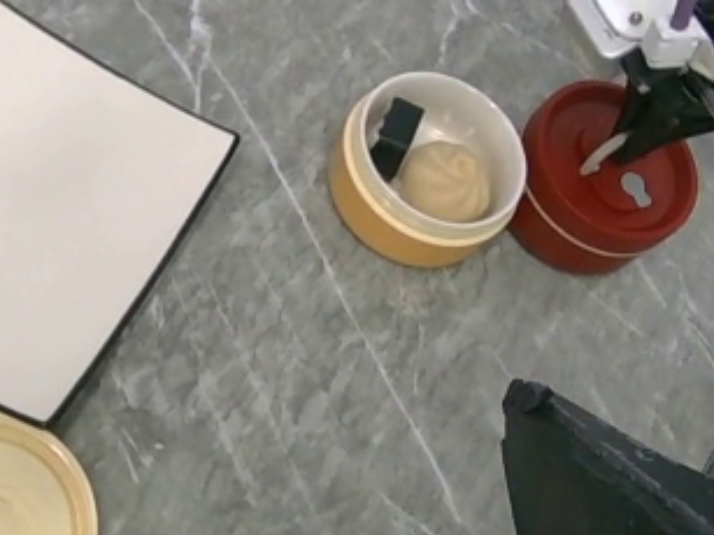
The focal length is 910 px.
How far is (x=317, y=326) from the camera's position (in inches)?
21.12

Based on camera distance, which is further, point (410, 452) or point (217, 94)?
point (217, 94)

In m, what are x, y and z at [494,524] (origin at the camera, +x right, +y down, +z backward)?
(0.077, 0.146, -0.522)

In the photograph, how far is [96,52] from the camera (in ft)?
1.851

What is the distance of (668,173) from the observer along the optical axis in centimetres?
60.3

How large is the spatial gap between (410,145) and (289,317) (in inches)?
4.91

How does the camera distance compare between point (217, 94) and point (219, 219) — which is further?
point (217, 94)

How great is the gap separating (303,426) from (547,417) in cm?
38.7

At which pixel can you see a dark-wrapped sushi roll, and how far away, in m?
(401, 129), 0.550 m

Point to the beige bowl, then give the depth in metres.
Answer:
(354, 180), 0.538 metres

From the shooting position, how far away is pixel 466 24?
2.260 ft

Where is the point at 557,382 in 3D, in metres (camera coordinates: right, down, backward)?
(0.124, 0.072, -0.579)

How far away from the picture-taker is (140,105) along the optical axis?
53.8 centimetres

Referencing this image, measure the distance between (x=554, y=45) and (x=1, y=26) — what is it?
1.331ft

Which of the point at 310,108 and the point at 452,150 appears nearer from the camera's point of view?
the point at 452,150

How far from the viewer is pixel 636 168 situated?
596 mm

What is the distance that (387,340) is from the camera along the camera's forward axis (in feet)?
1.802

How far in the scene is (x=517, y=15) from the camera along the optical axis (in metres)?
0.712

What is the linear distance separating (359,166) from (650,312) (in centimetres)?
23.4
